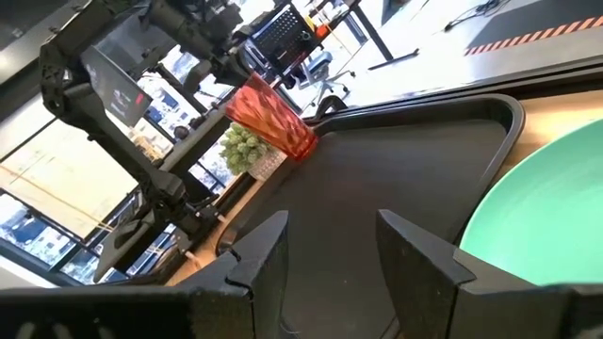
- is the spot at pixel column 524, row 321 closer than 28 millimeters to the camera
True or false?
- False.
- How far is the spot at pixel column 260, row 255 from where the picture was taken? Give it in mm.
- 69 millimeters.
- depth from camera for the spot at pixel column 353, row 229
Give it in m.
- 0.378 meters.
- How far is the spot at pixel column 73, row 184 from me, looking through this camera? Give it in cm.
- 301.5 centimeters.
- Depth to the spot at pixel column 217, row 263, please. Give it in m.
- 0.066 meters.
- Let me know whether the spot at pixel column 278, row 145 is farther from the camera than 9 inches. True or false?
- True.
